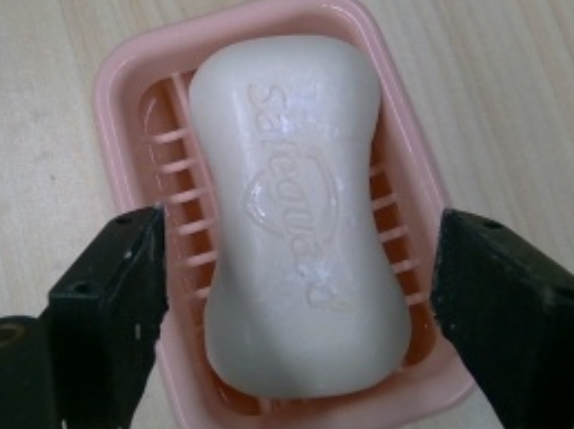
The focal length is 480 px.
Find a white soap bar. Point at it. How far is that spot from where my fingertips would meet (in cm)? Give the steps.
Where the fingertips would meet: pixel (290, 241), depth ≈ 11.2 cm
White soap bar: pixel (308, 321), depth ≈ 10.9 cm
Forward = object depth - fingertip depth = 10.9 - 11.2 = -0.3 cm
Right of the fingertips ≈ 0.4 cm
Down from the fingertips ≈ 1.8 cm
Distance = √(forward² + right² + down²) = √((-0.3)² + 0.4² + 1.8²) = 1.9 cm
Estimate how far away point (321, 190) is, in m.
0.113
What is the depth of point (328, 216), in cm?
11.2
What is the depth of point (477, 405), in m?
0.149
